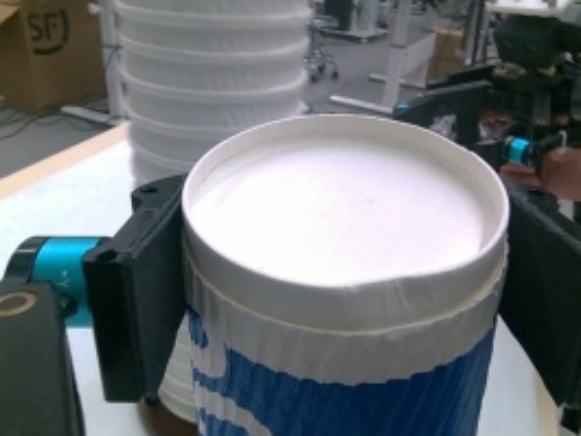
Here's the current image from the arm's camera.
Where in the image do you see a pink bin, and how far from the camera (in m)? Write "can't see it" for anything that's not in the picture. can't see it
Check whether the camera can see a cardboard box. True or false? True.
